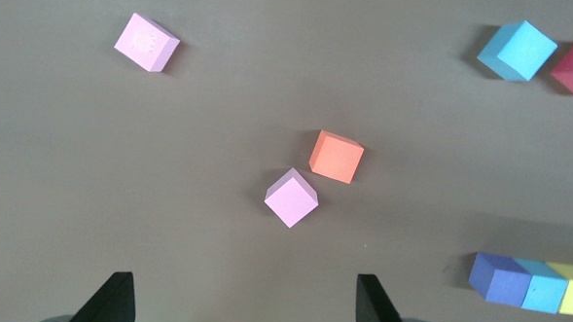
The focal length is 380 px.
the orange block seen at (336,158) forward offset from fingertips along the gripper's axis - 41.4 centimetres
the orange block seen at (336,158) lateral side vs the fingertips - right
